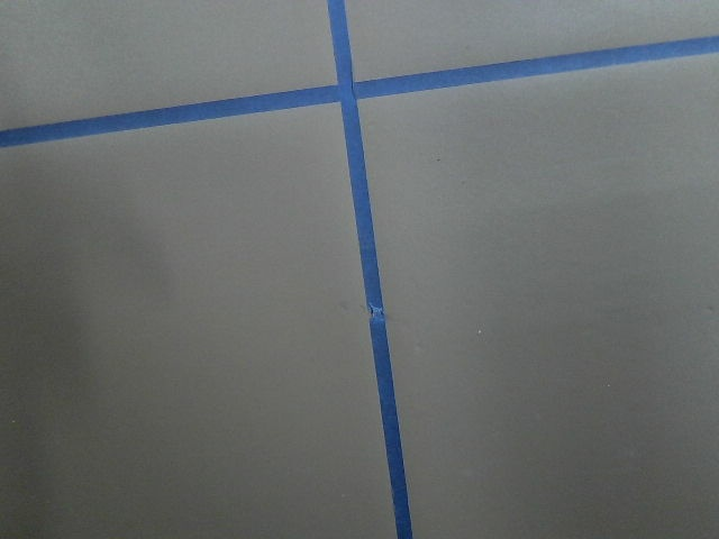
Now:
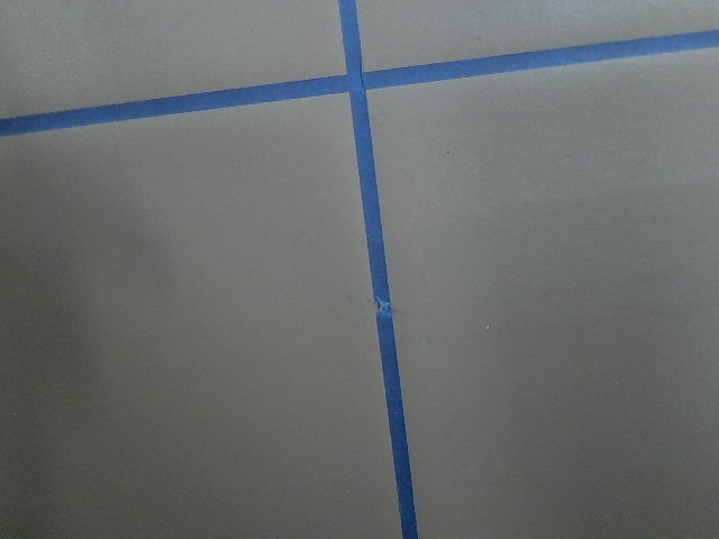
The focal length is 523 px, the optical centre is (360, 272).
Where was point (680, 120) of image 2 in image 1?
[667, 127]
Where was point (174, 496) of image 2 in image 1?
[171, 502]
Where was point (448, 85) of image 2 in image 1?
[438, 94]
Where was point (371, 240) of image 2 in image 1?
[363, 247]
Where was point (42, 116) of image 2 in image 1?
[38, 127]
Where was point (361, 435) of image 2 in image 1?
[355, 439]
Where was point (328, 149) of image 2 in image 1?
[320, 158]
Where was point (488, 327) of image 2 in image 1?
[479, 332]
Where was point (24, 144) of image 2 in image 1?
[21, 155]
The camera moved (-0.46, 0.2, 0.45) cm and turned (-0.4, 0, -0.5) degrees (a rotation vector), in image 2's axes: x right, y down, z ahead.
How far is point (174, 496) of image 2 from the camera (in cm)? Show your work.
Same point in image 1: (171, 502)
Lens distortion: small
With the camera's turn undone = (171, 502) rotated by (0.4, 0, 0.5) degrees = (170, 496)
Shift in x = 170 - 174 = -4 px, too small to triangulate
Depth by eye ≈ 33.3 cm
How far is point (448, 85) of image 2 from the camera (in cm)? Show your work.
Same point in image 1: (438, 94)
Lens distortion: small
With the camera's turn undone = (438, 94) rotated by (0.4, 0, 0.5) degrees = (440, 91)
Shift in x = 440 - 448 = -8 px, too small to triangulate
Depth by eye ≈ 30.6 cm
